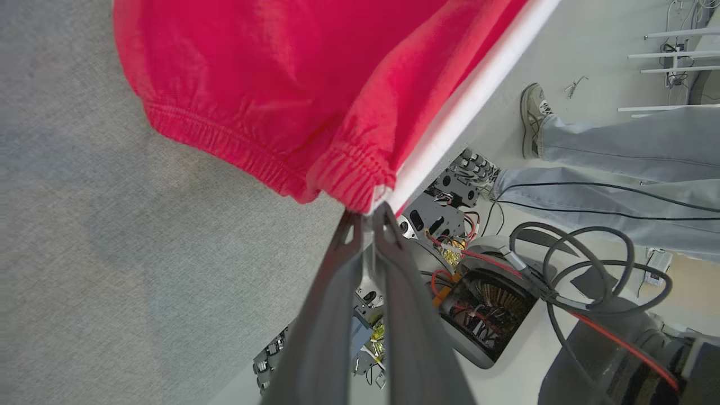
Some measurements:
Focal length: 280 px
The picture puts the point at (229, 257) at a depth of 20.8 cm.
The picture puts the point at (77, 228) at a depth of 15.1 cm.
The distance separating the point at (129, 302) and the point at (197, 33) is roughly 17.7 cm.
The point at (206, 241) sits 19.4 cm from the camera.
Looking through the camera, the point at (197, 33) is about 15.2 cm away.
distance from the point at (144, 280) to the point at (77, 228) is roughly 5.1 cm
The straight-line distance between the point at (229, 257) and the point at (206, 241) is 2.2 cm.
Measured from the camera, the point at (550, 207) is 75.4 cm away.
